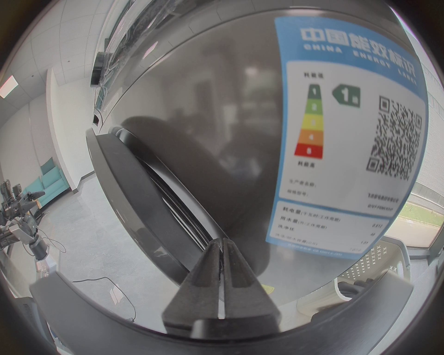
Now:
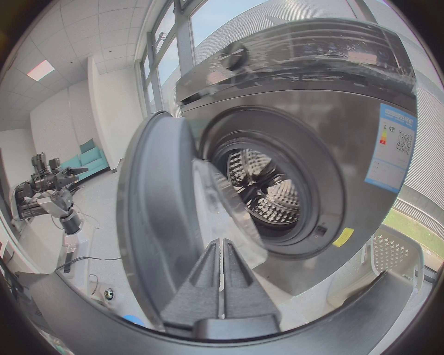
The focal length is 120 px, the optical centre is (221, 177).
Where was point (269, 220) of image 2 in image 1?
hidden
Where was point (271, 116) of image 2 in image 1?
[128, 137]
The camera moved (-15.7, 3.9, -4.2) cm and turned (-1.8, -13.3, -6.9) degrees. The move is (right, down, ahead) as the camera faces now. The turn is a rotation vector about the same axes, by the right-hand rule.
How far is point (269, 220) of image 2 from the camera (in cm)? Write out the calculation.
In image 1: hidden, so can't triangulate
Depth ≈ 39.4 cm
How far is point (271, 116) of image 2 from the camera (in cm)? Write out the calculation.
In image 1: (128, 137)
Lens distortion: too large to triangulate
Depth ≈ 17.8 cm
